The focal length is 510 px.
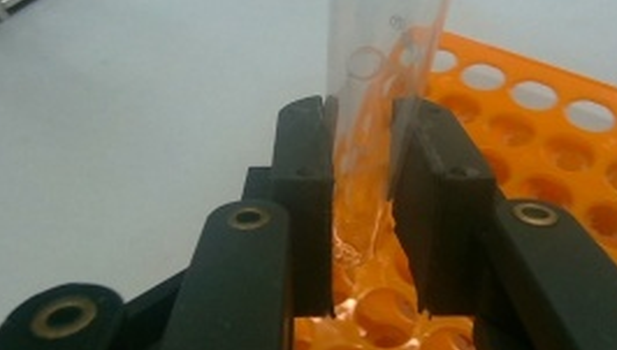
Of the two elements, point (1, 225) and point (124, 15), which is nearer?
point (1, 225)

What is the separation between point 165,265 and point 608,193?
0.18 metres

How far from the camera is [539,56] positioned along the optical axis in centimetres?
28.1

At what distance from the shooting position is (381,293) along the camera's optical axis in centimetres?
15.9

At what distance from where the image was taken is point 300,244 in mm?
83

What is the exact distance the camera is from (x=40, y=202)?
10.35 inches

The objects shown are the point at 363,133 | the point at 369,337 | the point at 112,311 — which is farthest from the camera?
the point at 369,337

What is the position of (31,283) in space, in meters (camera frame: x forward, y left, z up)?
(0.235, 0.126, -0.049)

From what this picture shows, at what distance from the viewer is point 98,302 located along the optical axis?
65mm

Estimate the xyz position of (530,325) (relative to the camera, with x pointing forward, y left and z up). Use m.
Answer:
(0.063, -0.028, -0.019)

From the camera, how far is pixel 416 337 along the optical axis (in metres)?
0.15

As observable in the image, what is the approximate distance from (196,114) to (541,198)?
0.619ft

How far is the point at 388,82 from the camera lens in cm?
7.6

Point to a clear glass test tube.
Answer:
(395, 19)

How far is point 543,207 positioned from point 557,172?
0.11m

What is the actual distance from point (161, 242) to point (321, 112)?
166 mm

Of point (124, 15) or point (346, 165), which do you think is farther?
point (124, 15)

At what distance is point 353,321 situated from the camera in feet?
0.51
